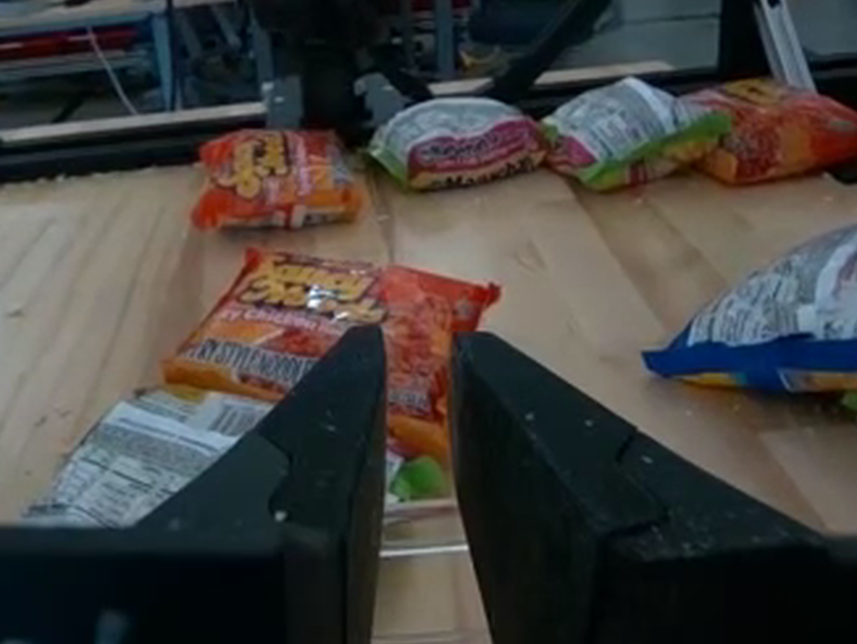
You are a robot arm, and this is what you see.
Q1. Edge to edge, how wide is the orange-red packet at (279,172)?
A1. 10.6 cm

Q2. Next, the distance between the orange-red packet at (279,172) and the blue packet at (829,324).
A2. 37.1 cm

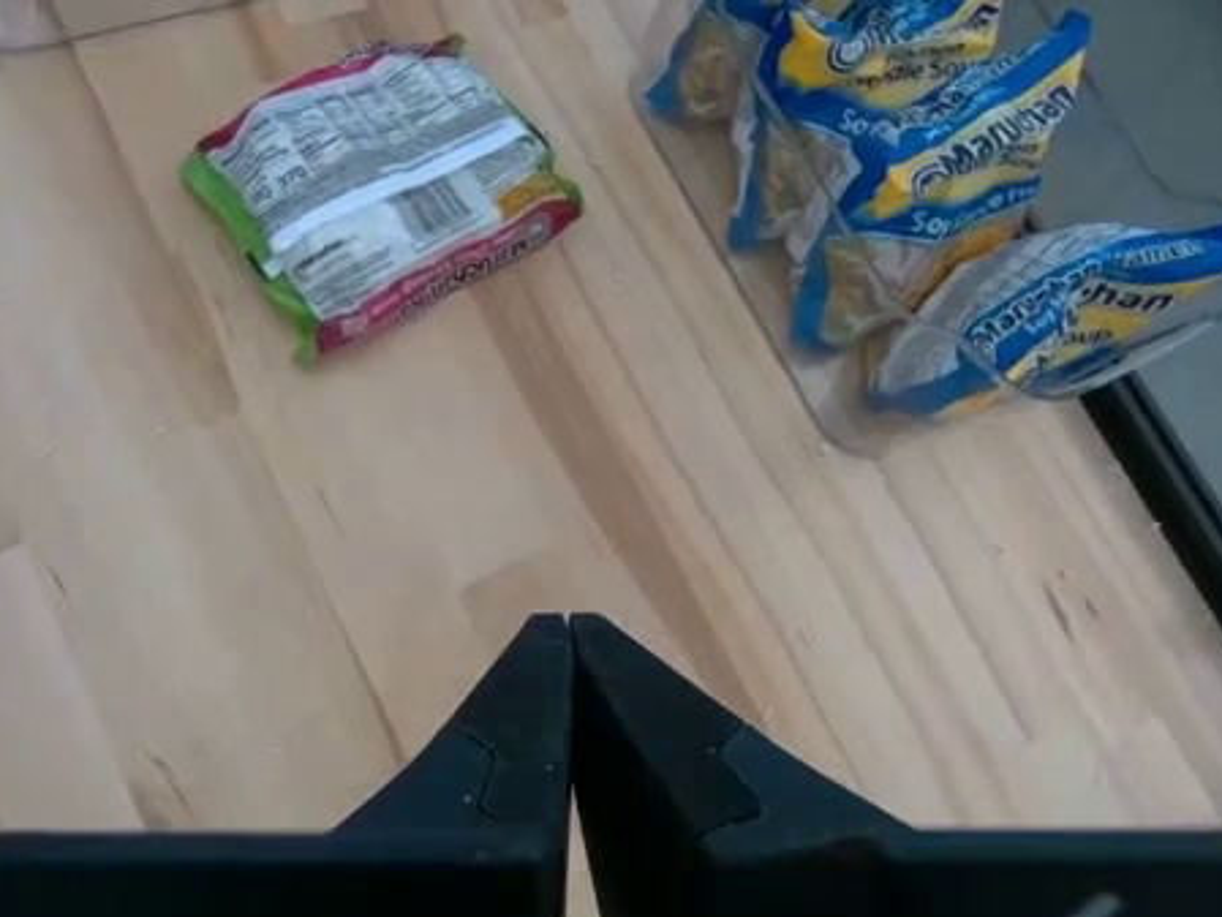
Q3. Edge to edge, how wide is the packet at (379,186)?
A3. 13.0 cm

